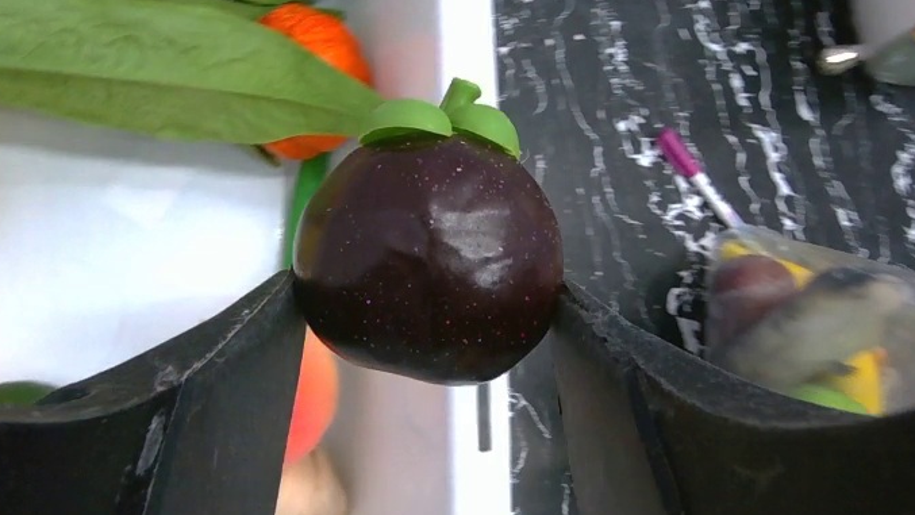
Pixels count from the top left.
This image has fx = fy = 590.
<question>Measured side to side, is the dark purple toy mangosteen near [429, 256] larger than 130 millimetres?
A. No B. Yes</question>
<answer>A</answer>
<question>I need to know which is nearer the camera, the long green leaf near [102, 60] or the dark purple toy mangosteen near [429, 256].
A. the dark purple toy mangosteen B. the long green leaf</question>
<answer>A</answer>
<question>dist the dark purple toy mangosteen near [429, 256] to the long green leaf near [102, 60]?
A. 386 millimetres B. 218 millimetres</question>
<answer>B</answer>
